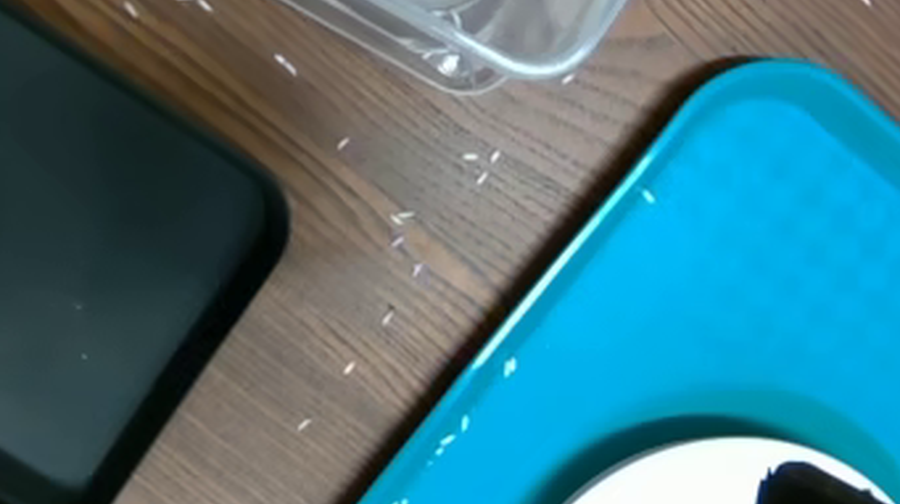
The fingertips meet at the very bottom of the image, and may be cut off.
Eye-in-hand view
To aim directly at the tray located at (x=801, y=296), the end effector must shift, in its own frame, down.
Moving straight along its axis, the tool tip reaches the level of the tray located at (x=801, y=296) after 22.9 cm.
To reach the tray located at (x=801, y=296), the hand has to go right.
